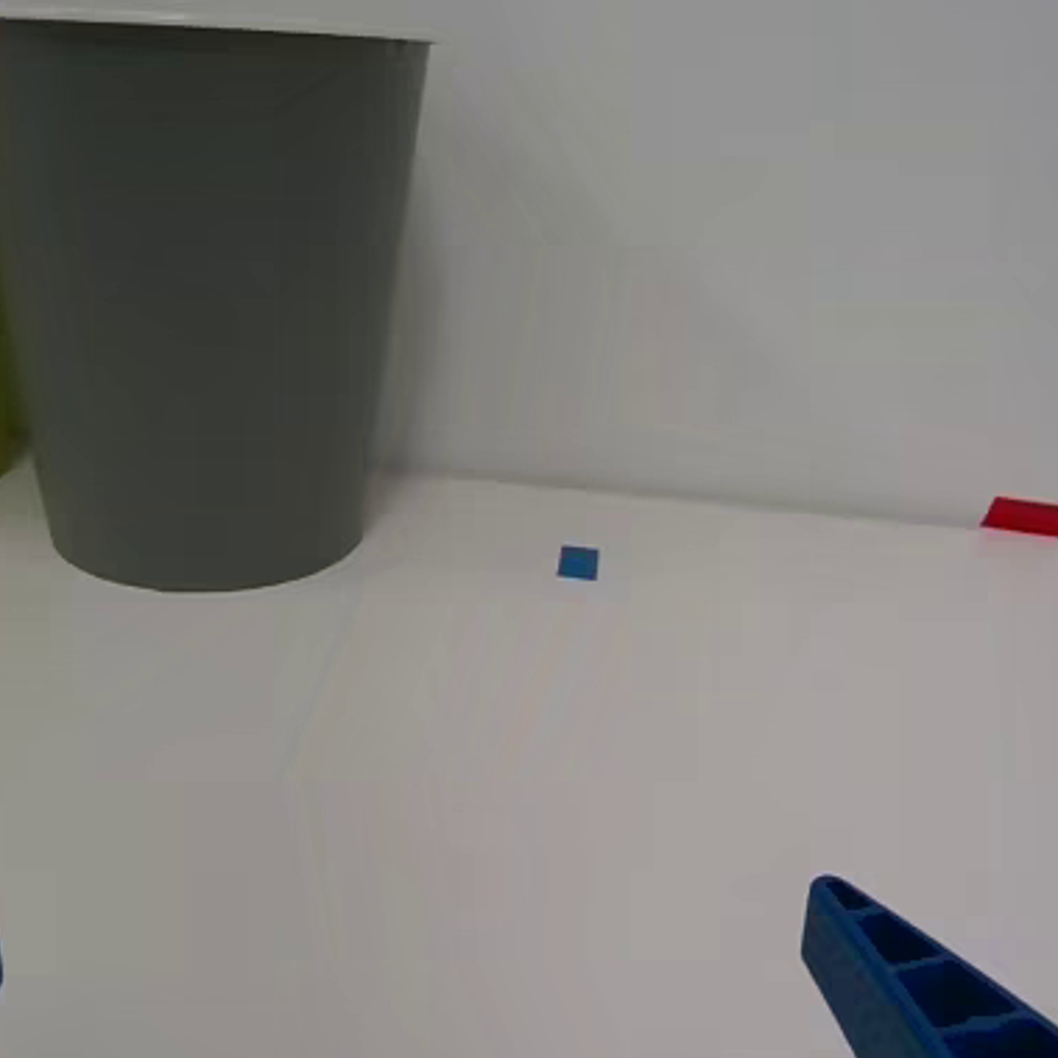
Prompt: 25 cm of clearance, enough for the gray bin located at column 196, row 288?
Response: Yes

